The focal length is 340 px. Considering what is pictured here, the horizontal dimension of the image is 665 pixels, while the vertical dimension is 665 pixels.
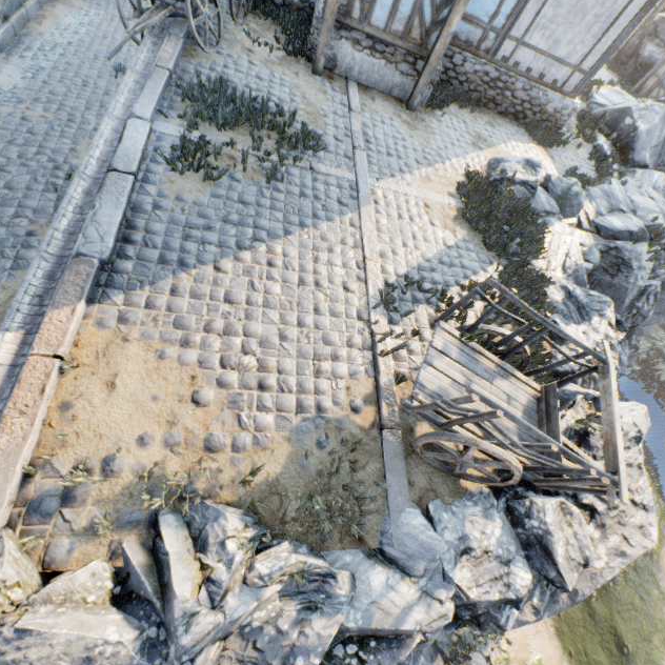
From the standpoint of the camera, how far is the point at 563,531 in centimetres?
421

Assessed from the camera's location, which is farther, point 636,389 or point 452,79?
point 636,389

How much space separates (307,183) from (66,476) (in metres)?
5.67

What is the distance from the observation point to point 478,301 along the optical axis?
6.30 metres

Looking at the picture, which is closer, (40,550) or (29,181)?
(40,550)

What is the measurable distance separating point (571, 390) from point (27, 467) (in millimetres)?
7255

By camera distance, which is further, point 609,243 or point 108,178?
point 609,243

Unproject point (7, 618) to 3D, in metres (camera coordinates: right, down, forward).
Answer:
(-2.53, 2.23, 2.64)

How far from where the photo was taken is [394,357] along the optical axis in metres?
5.15

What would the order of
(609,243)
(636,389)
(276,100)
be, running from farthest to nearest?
1. (636,389)
2. (609,243)
3. (276,100)

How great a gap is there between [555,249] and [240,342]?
7058 millimetres

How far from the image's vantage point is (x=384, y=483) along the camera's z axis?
162 inches

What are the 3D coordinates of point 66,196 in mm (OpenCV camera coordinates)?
(-3683, -1889, 4674)

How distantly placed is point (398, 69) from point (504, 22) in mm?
3273

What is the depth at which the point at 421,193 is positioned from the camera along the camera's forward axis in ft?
24.2

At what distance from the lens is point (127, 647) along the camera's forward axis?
274 centimetres

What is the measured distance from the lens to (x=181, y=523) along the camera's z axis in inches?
133

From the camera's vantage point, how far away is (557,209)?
8.34 m

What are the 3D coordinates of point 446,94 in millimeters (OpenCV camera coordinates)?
(3319, -6929, 9757)

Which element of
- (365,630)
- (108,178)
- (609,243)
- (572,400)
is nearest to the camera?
(365,630)

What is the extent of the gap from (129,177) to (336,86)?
5.97 meters

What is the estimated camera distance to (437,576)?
12.3 ft

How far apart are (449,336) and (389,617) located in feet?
10.4
